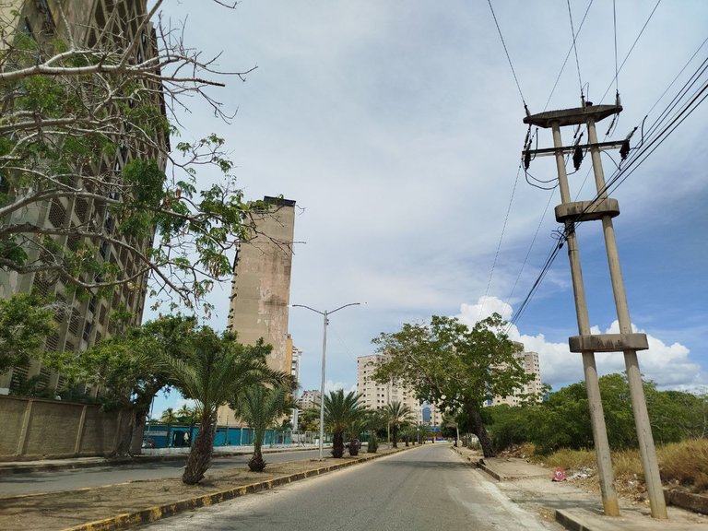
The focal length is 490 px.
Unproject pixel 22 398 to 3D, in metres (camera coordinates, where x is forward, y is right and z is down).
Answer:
(21.12, -14.40, 5.79)

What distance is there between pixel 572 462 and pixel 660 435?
4983 millimetres

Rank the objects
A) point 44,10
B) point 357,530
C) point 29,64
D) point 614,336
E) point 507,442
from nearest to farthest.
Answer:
point 357,530 < point 614,336 < point 29,64 < point 44,10 < point 507,442

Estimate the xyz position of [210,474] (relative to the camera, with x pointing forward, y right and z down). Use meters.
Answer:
(16.78, -4.95, 7.21)

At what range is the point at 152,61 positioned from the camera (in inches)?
293

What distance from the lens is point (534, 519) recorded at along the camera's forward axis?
962cm

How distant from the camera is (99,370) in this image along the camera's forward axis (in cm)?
2448

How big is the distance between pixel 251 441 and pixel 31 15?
1673 inches

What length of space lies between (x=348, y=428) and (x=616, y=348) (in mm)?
24811

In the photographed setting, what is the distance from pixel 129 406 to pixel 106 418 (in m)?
2.14

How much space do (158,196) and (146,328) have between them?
20.0 metres

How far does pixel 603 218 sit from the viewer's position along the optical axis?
10336 millimetres

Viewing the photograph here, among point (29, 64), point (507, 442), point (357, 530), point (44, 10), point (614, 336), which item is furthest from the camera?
point (507, 442)

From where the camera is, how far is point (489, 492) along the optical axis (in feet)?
47.4

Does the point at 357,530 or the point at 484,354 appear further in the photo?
the point at 484,354

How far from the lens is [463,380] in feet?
91.8

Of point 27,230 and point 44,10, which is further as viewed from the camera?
point 44,10

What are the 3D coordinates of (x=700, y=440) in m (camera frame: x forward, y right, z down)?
(12.22, 8.70, 4.39)

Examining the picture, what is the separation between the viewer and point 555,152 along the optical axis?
1133cm

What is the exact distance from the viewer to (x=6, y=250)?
10.7 m

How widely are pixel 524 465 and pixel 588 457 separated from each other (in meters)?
7.05

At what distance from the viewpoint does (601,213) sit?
10258 mm
